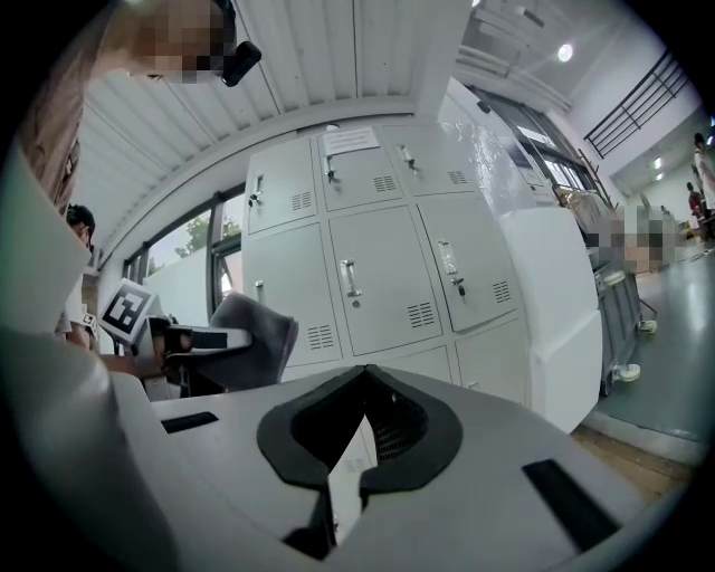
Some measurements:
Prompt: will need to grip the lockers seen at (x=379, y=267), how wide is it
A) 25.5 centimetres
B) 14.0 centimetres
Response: A

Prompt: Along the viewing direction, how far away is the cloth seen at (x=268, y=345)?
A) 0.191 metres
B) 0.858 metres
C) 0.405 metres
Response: A

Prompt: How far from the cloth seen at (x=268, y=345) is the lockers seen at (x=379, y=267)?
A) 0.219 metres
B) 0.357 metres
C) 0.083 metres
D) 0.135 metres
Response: B

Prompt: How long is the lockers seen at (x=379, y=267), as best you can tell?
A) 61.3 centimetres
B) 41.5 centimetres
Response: B

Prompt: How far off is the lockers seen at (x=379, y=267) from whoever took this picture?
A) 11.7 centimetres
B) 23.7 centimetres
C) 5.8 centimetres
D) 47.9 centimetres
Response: D

